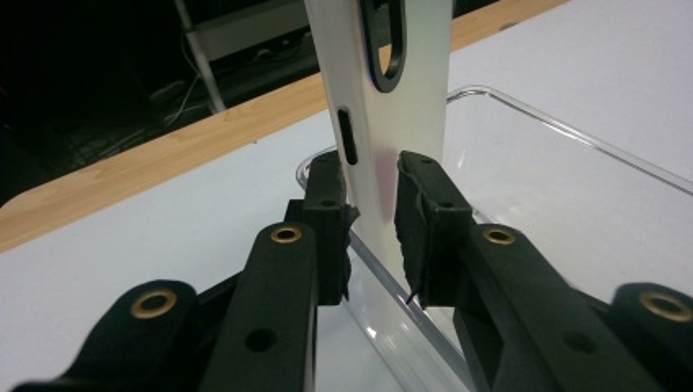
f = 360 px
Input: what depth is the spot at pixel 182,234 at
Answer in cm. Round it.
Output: Roughly 22 centimeters
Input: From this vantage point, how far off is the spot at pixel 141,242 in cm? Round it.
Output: Roughly 22 centimeters
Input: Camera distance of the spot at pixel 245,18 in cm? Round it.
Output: Roughly 148 centimeters
